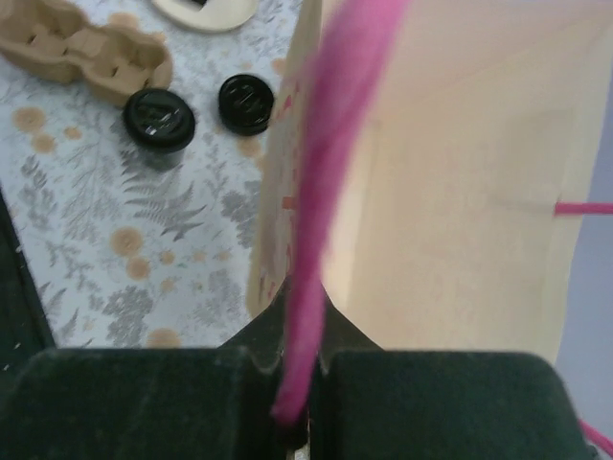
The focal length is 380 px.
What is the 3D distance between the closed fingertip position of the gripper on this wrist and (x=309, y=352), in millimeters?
72

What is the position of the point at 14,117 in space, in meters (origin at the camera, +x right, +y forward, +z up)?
(-0.398, 0.507, 0.159)

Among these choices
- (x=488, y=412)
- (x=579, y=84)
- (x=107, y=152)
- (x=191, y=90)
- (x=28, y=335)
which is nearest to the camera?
(x=488, y=412)

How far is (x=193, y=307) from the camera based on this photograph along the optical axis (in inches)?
20.40

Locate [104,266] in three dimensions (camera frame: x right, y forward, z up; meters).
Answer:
(-0.267, 0.494, -0.043)

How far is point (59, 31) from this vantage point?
518 millimetres

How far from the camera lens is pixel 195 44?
2.087 feet

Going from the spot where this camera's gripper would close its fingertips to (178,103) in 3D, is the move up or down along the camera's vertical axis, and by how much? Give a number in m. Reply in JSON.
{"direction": "up", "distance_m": 0.187}

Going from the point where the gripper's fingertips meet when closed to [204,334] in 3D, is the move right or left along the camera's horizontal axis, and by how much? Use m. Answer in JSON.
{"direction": "left", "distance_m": 0.138}

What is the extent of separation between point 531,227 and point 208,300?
0.428 metres

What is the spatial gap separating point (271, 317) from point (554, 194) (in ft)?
0.571

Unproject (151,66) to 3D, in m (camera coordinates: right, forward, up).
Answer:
(-0.228, 0.549, 0.247)

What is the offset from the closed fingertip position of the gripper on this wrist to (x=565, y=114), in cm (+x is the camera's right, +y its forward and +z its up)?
(13.5, 4.3, 8.1)

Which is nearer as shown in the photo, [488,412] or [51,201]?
[488,412]

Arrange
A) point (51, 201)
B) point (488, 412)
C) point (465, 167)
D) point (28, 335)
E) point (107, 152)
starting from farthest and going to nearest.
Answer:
point (107, 152) → point (51, 201) → point (28, 335) → point (465, 167) → point (488, 412)

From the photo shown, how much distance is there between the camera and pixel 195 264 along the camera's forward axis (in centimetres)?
53.5

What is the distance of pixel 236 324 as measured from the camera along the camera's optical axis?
20.92 inches

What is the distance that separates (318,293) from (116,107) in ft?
1.855

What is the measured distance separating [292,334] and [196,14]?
70.7 cm

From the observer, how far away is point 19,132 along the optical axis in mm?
503

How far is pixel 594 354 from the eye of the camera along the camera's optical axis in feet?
2.113

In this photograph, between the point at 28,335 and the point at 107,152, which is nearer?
the point at 28,335

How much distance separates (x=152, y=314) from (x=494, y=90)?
1.518 ft

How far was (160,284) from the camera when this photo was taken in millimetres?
512

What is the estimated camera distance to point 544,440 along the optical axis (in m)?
0.029

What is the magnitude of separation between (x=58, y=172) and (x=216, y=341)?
1.031 ft
